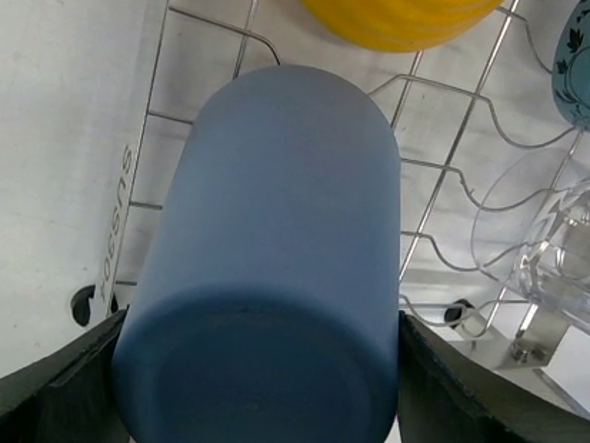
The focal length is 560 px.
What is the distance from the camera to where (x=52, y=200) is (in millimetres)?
265

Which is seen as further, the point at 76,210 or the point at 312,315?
the point at 76,210

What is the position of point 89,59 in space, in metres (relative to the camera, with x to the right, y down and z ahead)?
(-0.089, -0.070, 0.245)

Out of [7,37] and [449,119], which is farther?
[449,119]

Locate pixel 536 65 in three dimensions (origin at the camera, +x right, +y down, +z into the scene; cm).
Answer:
(14.7, -9.5, 34.5)

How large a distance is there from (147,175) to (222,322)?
0.183 metres

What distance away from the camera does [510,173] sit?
37.7 cm

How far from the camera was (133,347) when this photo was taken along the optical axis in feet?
0.370

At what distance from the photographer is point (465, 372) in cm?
10.0

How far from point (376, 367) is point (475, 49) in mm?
258

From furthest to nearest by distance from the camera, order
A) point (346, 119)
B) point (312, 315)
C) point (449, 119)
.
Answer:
point (449, 119), point (346, 119), point (312, 315)

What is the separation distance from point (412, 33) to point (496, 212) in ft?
0.666

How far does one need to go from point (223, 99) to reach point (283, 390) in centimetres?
10.2

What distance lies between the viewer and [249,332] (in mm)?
111

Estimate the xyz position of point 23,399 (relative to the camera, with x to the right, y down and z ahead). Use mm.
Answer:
(-42, 28, 85)

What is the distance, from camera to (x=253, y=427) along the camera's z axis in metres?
0.122

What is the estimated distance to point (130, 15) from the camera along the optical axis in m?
0.244

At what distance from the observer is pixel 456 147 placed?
0.349 meters

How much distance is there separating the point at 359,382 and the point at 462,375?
2.5cm

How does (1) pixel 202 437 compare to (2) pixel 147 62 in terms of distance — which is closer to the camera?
(1) pixel 202 437

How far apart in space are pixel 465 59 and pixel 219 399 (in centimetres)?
26.6

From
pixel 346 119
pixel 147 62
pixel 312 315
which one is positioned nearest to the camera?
pixel 312 315

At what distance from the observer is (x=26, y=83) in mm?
240
